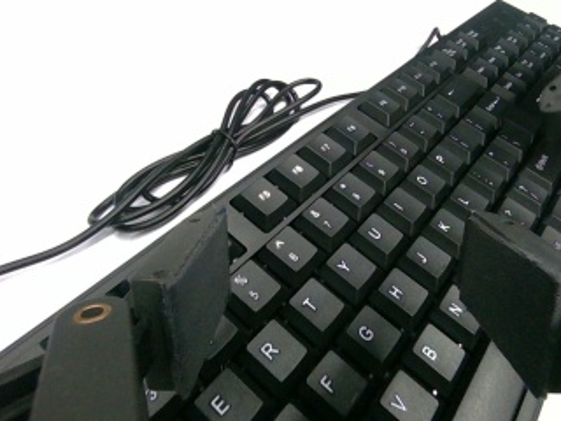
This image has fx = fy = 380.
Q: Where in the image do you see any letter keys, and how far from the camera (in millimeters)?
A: 353,264, 130 millimeters
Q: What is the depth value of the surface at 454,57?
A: about 222 millimeters
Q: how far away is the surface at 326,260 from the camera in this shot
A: about 134 millimeters
